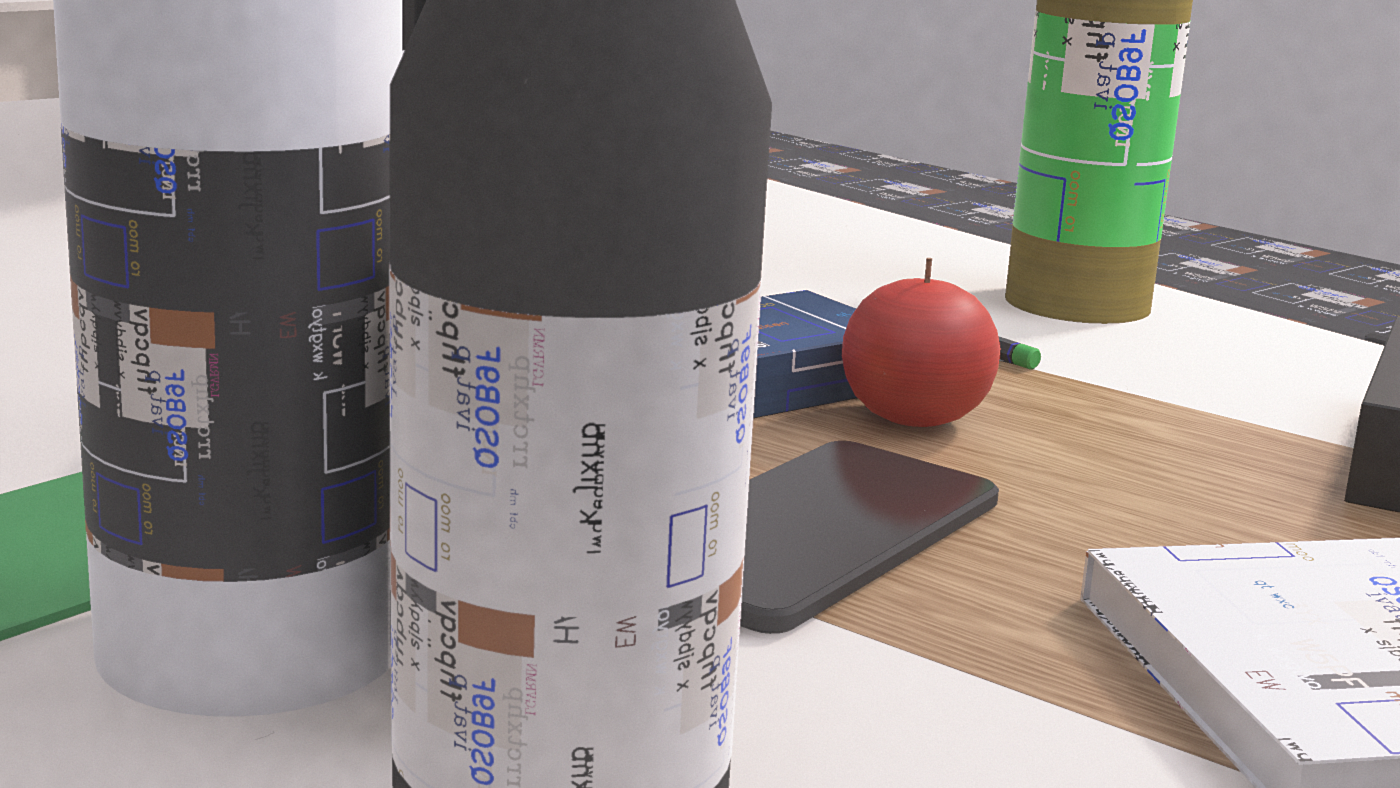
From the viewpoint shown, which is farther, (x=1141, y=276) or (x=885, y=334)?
(x=1141, y=276)

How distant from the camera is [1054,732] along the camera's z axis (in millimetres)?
502

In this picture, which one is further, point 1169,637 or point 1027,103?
point 1027,103

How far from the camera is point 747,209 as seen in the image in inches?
13.70

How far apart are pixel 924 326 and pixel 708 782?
0.35m

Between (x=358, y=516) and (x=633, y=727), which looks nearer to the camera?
(x=633, y=727)

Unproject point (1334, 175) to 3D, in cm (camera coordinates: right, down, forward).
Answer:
(146.8, -50.5, 415.2)

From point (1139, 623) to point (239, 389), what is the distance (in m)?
0.28

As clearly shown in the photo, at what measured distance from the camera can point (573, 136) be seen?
0.32m

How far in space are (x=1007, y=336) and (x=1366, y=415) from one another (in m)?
0.23

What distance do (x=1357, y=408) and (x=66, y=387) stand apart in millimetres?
556

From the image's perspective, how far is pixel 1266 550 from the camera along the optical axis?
1.928ft

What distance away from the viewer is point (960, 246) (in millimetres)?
1057

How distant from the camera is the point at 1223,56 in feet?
14.06

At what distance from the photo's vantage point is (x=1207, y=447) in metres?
0.74

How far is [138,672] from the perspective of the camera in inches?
19.25

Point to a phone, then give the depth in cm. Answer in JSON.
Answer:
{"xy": [844, 526], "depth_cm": 61.5}

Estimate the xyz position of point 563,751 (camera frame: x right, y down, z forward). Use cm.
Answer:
(-2.8, 7.2, 36.2)
